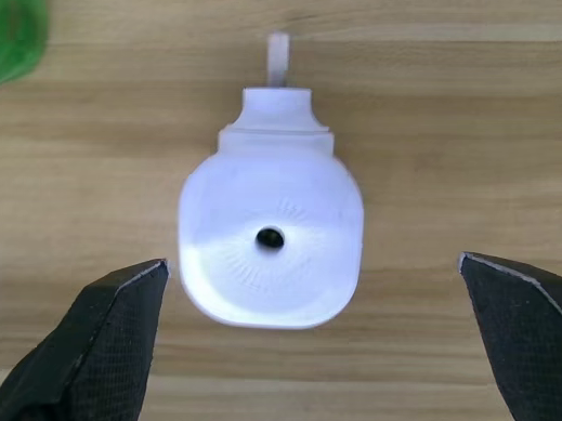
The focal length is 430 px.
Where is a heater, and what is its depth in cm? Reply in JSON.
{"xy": [271, 246], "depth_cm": 11.4}
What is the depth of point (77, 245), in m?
0.16
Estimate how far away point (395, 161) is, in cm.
14.8
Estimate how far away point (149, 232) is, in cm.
15.8
